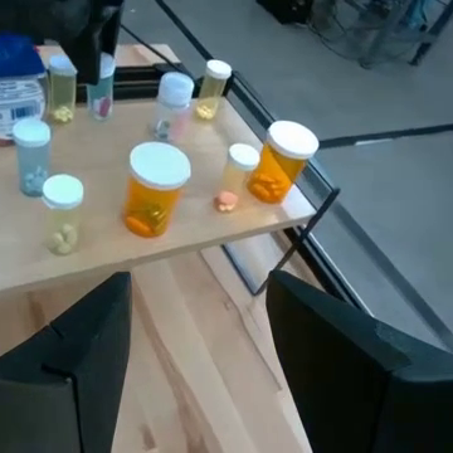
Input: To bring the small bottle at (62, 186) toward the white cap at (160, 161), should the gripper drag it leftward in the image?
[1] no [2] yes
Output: 1
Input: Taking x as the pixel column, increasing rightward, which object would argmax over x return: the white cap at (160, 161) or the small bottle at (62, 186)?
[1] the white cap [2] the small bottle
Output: 1
